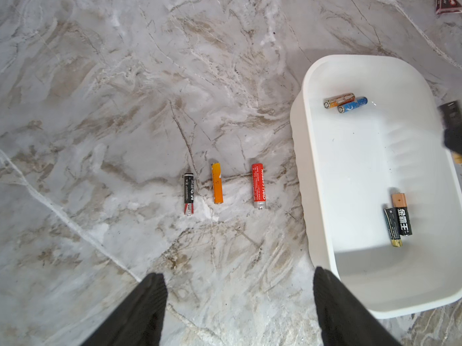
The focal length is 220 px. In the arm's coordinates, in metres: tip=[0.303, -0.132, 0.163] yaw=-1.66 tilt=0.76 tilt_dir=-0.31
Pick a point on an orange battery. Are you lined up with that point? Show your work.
Orange battery: at (217, 183)
Spot straight below the gripper: (212, 245)
Error right in the picture ≈ 0.004 m
Error up in the picture ≈ 0.062 m
Picture right, in the arm's axes = (cos(yaw), sin(yaw)) = (cos(-1.66), sin(-1.66)) = (-0.089, -0.996)
Picture up, in the arm's axes = (-sin(yaw), cos(yaw)) = (0.996, -0.089)
Move = error right · picture right + error up · picture up = 0.004 · (-0.089, -0.996) + 0.062 · (0.996, -0.089) = (0.061, -0.010) m
New position = tip + move = (0.303, -0.132) + (0.061, -0.010) = (0.364, -0.142) m
Length of the move = √(0.061² + (-0.010)²) = 0.062 m
Lined up (within 0.02 m)? 0.062 ≥ 0.02, so no
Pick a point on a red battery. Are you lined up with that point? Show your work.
Red battery: at (258, 186)
Spot straight below the gripper: (212, 245)
Error right in the picture ≈ 0.049 m
Error up in the picture ≈ 0.060 m
Picture right, in the arm's axes = (cos(yaw), sin(yaw)) = (cos(-1.66), sin(-1.66)) = (-0.089, -0.996)
Picture up, in the arm's axes = (-sin(yaw), cos(yaw)) = (0.996, -0.089)
Move = error right · picture right + error up · picture up = 0.049 · (-0.089, -0.996) + 0.060 · (0.996, -0.089) = (0.055, -0.054) m
New position = tip + move = (0.303, -0.132) + (0.055, -0.054) = (0.358, -0.186) m
Length of the move = √(0.055² + (-0.054)²) = 0.077 m
Lined up (within 0.02 m)? 0.077 ≥ 0.02, so no
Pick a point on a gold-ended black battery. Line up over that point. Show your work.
Gold-ended black battery: at (392, 225)
Spot straight below the gripper: (212, 245)
Error right in the picture ≈ 0.220 m
Error up in the picture ≈ 0.018 m
Picture right, in the arm's axes = (cos(yaw), sin(yaw)) = (cos(-1.66), sin(-1.66)) = (-0.089, -0.996)
Picture up, in the arm's axes = (-sin(yaw), cos(yaw)) = (0.996, -0.089)
Move = error right · picture right + error up · picture up = 0.220 · (-0.089, -0.996) + 0.018 · (0.996, -0.089) = (-0.002, -0.221) m
New position = tip + move = (0.303, -0.132) + (-0.002, -0.221) = (0.301, -0.353) m
Length of the move = √((-0.002)² + (-0.221)²) = 0.221 m
Lined up before moving (within 0.02 m)? 0.221 ≥ 0.02, so no
